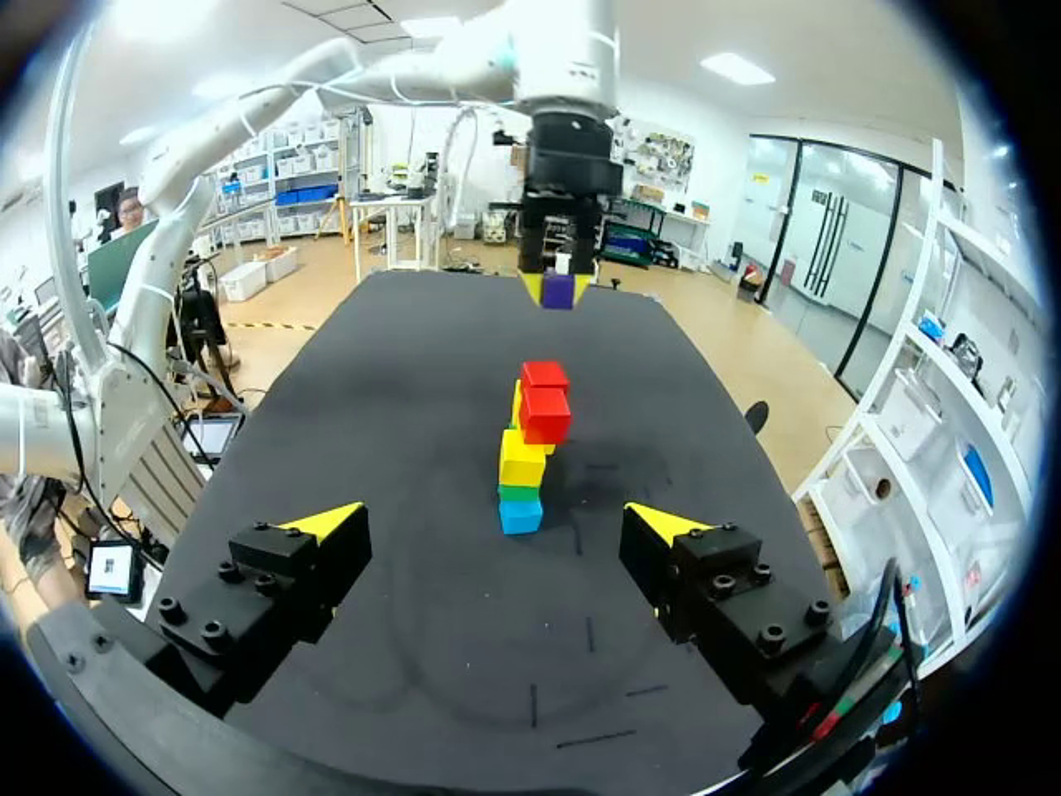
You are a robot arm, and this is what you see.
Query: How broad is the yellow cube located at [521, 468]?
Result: 3.1 cm.
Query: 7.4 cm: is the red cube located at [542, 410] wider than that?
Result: No.
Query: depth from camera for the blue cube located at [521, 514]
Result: 27.0 cm.
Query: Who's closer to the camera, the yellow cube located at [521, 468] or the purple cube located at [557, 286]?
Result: The yellow cube.
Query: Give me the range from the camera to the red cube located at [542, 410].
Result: 23.9 cm.
